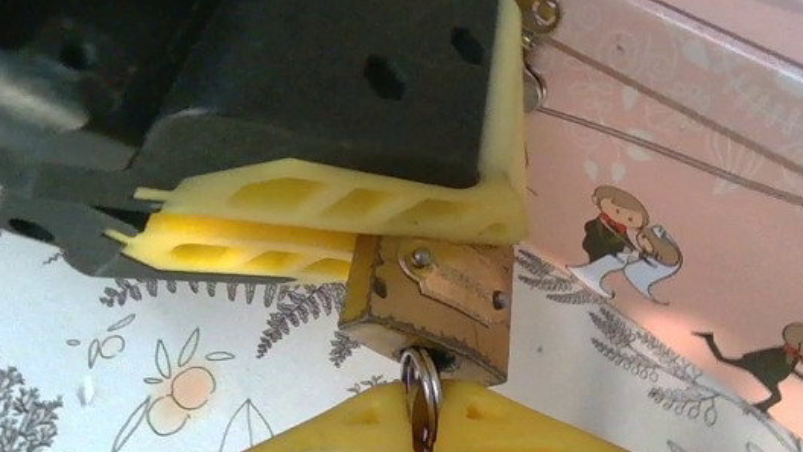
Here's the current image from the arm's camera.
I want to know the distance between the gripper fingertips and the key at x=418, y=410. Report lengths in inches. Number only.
0.5
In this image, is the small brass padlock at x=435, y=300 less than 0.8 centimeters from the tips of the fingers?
no
